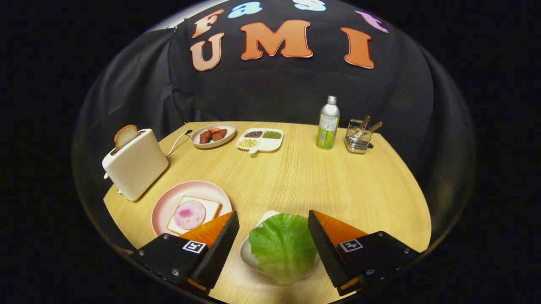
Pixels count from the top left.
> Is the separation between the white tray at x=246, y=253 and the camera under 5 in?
No
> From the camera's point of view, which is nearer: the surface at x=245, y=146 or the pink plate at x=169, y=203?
The pink plate at x=169, y=203
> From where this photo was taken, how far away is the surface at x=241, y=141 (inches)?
19.0 in
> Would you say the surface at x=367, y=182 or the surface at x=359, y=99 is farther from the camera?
The surface at x=359, y=99
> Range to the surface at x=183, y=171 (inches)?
14.6 in
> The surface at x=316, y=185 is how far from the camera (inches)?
12.6 in
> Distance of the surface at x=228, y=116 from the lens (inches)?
31.3 in
